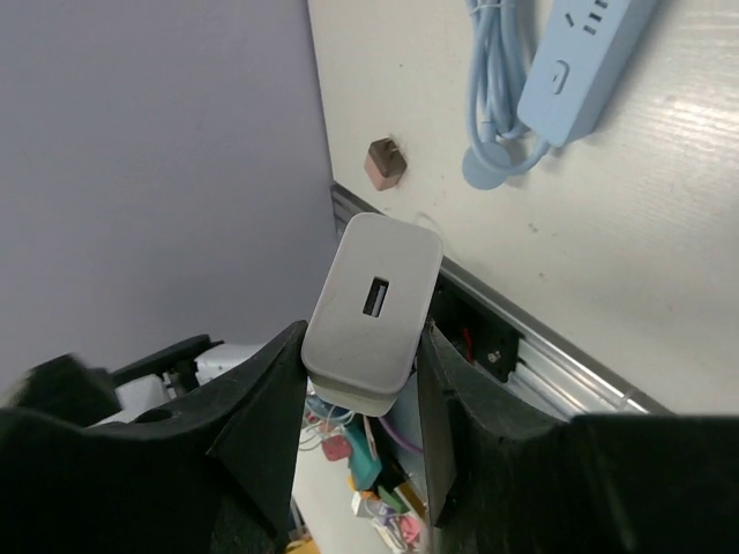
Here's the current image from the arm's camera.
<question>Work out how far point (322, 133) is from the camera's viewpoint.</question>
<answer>65.7 centimetres.</answer>
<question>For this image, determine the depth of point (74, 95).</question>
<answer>49.1 centimetres.</answer>
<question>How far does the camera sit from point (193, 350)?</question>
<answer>54.4 centimetres.</answer>
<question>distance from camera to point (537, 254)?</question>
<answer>36.8 centimetres.</answer>
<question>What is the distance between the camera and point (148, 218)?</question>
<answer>58.5 centimetres.</answer>
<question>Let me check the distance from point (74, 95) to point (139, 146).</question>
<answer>8.0 centimetres.</answer>
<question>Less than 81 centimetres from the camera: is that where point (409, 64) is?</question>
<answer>Yes.</answer>
